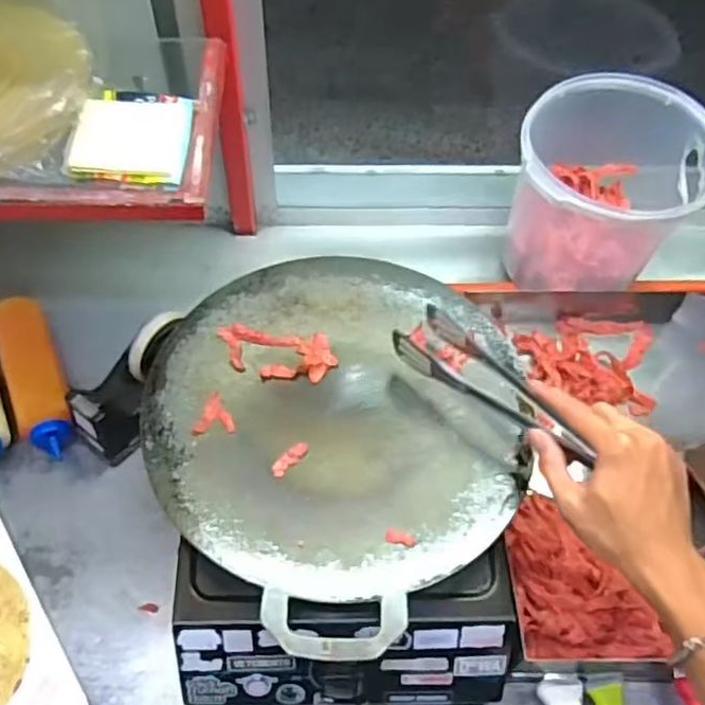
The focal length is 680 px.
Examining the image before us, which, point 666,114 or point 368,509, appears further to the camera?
point 666,114

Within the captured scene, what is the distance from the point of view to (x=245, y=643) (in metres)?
0.528

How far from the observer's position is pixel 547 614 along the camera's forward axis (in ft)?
1.882

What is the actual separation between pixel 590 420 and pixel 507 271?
0.396 metres

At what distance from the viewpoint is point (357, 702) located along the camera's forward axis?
1.708 feet

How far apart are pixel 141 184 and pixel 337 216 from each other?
417 millimetres

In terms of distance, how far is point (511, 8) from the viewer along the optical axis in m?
0.851

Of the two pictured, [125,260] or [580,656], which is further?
[125,260]

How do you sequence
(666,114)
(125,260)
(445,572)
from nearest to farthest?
1. (445,572)
2. (666,114)
3. (125,260)

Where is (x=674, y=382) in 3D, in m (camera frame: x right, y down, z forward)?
(0.429, 0.048, 0.928)

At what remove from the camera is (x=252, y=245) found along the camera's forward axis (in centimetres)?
94.9

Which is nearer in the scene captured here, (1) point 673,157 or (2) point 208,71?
(2) point 208,71

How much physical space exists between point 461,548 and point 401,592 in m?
0.060

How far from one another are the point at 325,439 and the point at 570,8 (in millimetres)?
599

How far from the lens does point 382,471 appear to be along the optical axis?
57.5 centimetres

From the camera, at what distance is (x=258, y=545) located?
0.520m

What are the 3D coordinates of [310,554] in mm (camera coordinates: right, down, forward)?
(-33, 161, 520)

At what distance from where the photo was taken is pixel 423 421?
612mm

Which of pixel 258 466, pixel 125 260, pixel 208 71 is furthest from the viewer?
pixel 125 260

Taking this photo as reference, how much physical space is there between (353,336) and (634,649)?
369 millimetres

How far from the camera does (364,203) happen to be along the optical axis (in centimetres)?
97.2

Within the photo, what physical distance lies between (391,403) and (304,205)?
0.422 m

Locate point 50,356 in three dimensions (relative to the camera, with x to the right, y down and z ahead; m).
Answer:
(-0.336, 0.009, 0.746)
